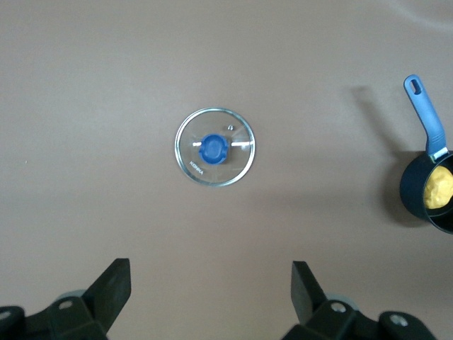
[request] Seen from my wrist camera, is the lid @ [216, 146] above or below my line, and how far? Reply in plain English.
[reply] Viewed through the wrist-mounted camera, the lid @ [216, 146] is displaced vertically from the gripper's boresight by 3.2 in up.
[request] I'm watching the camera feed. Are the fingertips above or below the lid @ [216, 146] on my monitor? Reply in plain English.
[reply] The fingertips appear below the lid @ [216, 146] in the image.
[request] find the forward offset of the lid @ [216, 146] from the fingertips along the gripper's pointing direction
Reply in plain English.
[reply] Looking down the gripper's axis, the fingertips are behind the lid @ [216, 146] by 15.3 in.
